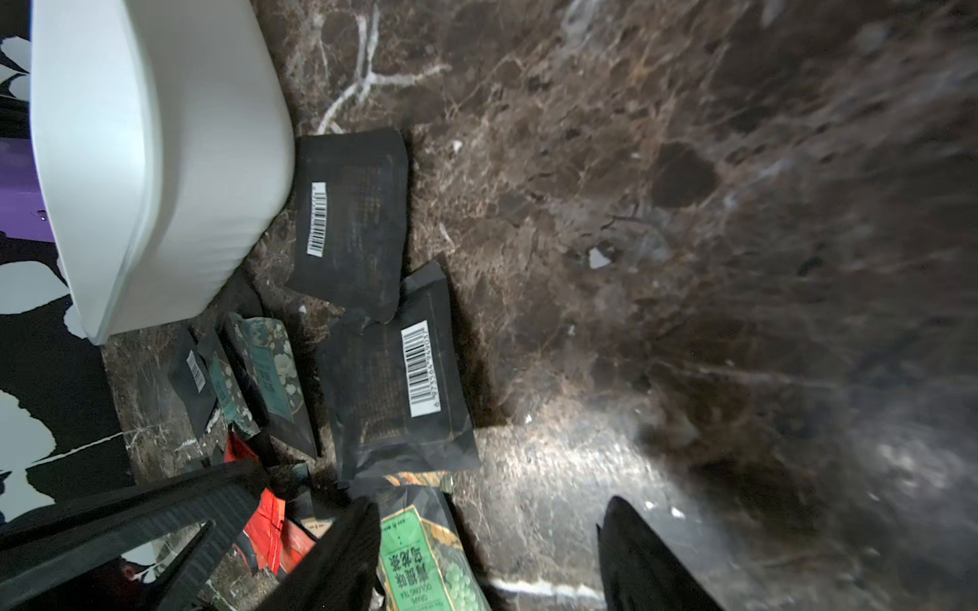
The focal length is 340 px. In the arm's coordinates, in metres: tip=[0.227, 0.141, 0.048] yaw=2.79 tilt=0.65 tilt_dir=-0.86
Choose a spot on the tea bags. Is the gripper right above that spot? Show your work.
Tea bags: pixel (391, 382)
Spot straight below the gripper: (547, 441)
Offset right in the image ≈ -0.072 m
Offset up in the image ≈ 0.010 m
Image right, in the arm's axes = (cos(yaw), sin(yaw)) = (cos(2.79), sin(2.79)) = (-0.939, 0.344)
Image up, in the arm's axes = (-sin(yaw), cos(yaw)) = (-0.344, -0.939)
Move = offset right × image right + offset up × image up = -0.072 × (-0.939, 0.344) + 0.010 × (-0.344, -0.939) = (0.064, -0.034) m
New position = tip + move = (0.227, 0.141) + (0.064, -0.034) = (0.291, 0.107) m
Length of the move = √(0.064² + (-0.034)²) = 0.072 m
Lined up (within 0.02 m)? 0.072 ≥ 0.02, so no
